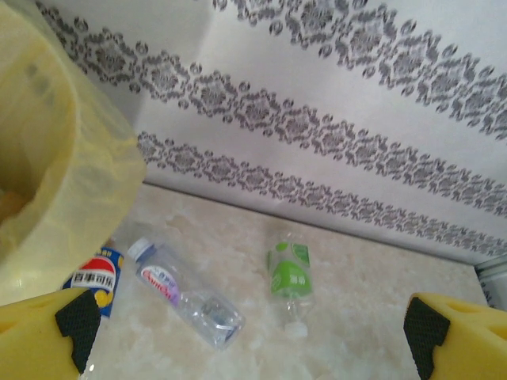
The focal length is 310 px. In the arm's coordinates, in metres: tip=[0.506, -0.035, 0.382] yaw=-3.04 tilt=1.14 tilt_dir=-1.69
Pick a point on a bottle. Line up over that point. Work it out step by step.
Bottle: pixel (204, 309)
Where the gripper would land: below the image
Gap right in the image ≈ 0.097 m
Gap up in the image ≈ 0.100 m
Image right, in the arm's axes = (cos(yaw), sin(yaw)) = (cos(-3.04), sin(-3.04)) = (-0.995, -0.101)
Image up, in the arm's axes = (-sin(yaw), cos(yaw)) = (0.101, -0.995)
Move = gap right × image right + gap up × image up = 0.097 × (-0.995, -0.101) + 0.100 × (0.101, -0.995) = (-0.086, -0.109) m
Goal = tip + move = (0.506, -0.035) + (-0.086, -0.109) = (0.420, -0.144) m
Length of the move = √((-0.086)² + (-0.109)²) = 0.139 m
Already lined up (within 0.02 m)? 0.139 ≥ 0.02, so no
